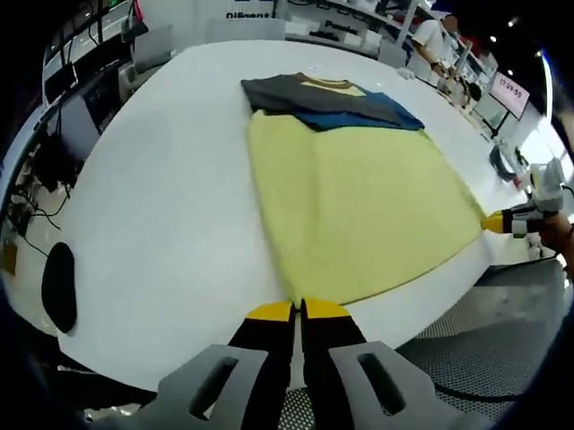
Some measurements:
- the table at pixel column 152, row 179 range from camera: 165 millimeters
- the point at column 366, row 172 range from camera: 208 millimeters
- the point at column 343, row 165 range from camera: 207 millimeters
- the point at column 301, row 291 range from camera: 133 millimeters
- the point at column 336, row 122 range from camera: 247 millimeters
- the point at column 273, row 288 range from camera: 135 millimeters
